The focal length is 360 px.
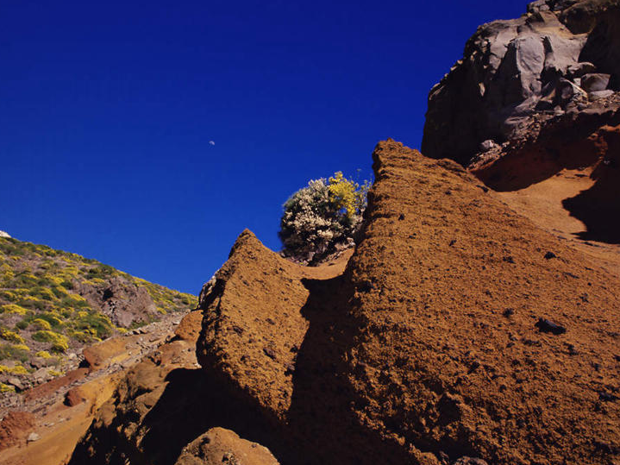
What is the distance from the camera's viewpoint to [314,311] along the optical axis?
18.7 ft

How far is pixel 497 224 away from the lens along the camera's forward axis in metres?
5.38

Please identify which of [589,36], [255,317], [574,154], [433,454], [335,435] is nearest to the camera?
[433,454]

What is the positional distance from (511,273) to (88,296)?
34.0 meters

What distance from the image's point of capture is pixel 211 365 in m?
4.62

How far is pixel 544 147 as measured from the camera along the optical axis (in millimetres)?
15190

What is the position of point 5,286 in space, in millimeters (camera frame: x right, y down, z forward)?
(-22756, 4087, 28162)

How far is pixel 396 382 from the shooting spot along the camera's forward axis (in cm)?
365

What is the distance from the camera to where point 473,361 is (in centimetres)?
355

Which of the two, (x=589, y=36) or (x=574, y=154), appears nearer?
(x=574, y=154)

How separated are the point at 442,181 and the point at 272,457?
4.99 m

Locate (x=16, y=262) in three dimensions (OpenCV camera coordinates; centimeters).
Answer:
(-2548, 265, 3270)

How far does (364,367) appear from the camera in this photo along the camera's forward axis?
3.89 m

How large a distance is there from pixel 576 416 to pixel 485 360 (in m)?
0.83

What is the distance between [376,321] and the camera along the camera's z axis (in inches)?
164

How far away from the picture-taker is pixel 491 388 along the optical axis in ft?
10.9

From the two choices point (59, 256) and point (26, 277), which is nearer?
point (26, 277)

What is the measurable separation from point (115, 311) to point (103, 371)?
16695mm

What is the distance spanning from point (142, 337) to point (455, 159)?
19.9 metres

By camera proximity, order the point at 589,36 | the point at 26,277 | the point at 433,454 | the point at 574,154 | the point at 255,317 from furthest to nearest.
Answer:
the point at 26,277, the point at 589,36, the point at 574,154, the point at 255,317, the point at 433,454

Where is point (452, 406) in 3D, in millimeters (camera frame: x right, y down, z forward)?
(1339, 1634, 3321)

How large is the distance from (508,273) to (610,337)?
123cm

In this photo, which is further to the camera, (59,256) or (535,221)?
(59,256)
